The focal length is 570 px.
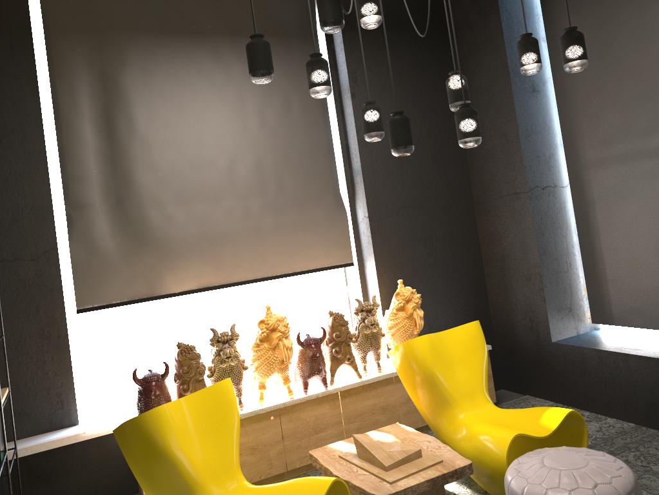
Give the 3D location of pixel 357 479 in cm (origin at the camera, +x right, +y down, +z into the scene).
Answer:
(15, 122, 309)

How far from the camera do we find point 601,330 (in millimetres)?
4763

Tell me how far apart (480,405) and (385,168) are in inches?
81.6

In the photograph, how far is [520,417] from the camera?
3440mm

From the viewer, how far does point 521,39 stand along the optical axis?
3223 mm

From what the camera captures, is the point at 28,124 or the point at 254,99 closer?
the point at 28,124

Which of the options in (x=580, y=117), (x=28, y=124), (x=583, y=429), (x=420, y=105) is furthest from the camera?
(x=420, y=105)

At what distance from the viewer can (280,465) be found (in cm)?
392

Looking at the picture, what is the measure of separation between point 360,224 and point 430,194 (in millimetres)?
688

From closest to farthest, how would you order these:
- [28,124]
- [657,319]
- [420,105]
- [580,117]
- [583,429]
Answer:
[583,429] → [28,124] → [657,319] → [580,117] → [420,105]

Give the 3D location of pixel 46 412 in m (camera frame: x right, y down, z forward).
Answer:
(-1.88, 1.09, 3.88)

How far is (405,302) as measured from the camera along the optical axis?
428cm

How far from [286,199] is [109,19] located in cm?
189

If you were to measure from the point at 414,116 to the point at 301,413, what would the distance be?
104 inches

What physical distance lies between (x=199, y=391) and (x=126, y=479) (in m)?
1.47

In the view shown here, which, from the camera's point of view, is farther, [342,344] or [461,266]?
[461,266]

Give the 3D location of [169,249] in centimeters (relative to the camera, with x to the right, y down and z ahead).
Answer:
(-118, 1, 422)

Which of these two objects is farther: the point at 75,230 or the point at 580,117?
the point at 580,117

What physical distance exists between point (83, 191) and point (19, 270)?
666 millimetres

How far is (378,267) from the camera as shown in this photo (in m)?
4.75

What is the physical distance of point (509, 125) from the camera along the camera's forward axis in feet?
15.2

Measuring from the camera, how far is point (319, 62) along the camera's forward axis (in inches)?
117

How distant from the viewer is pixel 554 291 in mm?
4634
